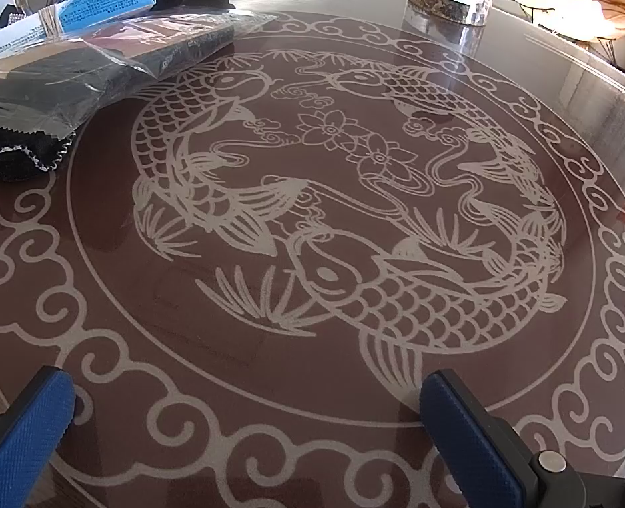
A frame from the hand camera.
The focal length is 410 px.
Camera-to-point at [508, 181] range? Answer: 19.1 centimetres.
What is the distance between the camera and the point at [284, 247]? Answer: 14.8 centimetres.
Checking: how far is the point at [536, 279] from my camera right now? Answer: 15.7 centimetres.
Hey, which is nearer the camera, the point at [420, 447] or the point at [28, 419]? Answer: The point at [28, 419].
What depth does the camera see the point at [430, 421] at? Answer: 11.0 centimetres.
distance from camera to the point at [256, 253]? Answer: 14.5 centimetres.
